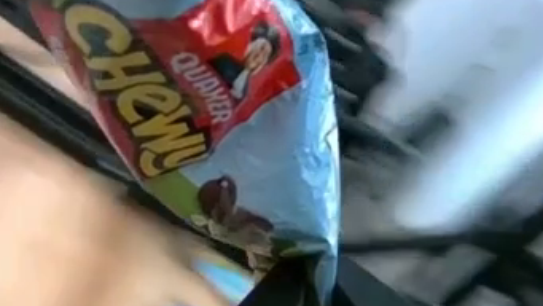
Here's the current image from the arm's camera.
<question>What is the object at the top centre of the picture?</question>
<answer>It is a Quaker Chewy granola bar wrapper.</answer>
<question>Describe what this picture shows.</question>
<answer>A shiny Quaker Chewy snack wrapper is seen close up, with a dark gripper at the bottom edge and a blurry background of dark, grey and pale tan shapes.</answer>
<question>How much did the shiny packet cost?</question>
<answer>I can't tell from the photo.</answer>
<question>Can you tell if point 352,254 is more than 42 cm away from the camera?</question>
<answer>yep</answer>
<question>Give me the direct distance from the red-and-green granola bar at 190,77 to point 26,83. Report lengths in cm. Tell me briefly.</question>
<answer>About 50.9 cm apart.</answer>
